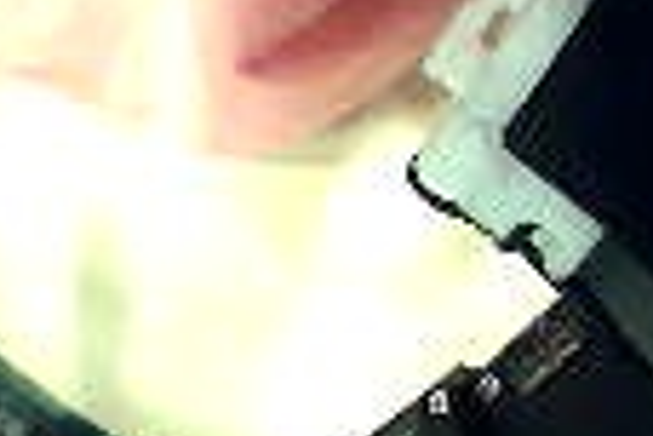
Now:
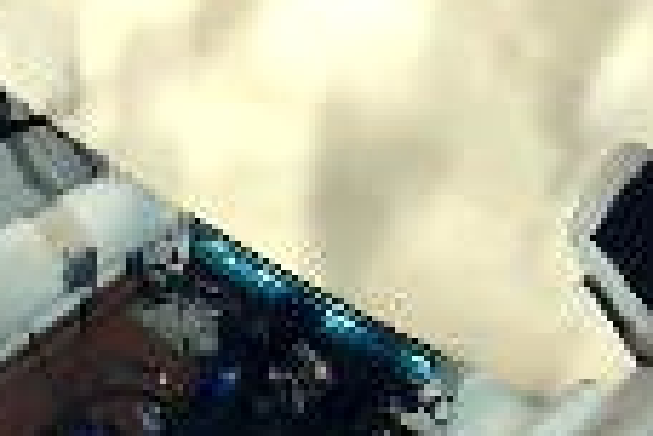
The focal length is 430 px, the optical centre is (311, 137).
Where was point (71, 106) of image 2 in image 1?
out of view
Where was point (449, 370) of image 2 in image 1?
out of view
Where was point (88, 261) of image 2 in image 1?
out of view
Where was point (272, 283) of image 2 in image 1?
[57, 405]
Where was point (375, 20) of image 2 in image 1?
[90, 205]
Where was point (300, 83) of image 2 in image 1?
[44, 246]
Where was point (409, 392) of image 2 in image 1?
out of view
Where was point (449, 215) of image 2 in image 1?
[162, 366]
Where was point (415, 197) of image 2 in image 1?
[134, 349]
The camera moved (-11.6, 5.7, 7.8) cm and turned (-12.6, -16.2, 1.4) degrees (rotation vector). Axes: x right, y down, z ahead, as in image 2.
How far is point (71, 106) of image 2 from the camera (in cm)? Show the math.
In image 1: out of view, so can't triangulate
Depth ≈ 46.5 cm
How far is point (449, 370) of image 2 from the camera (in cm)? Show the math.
In image 1: out of view, so can't triangulate
Depth ≈ 38.1 cm
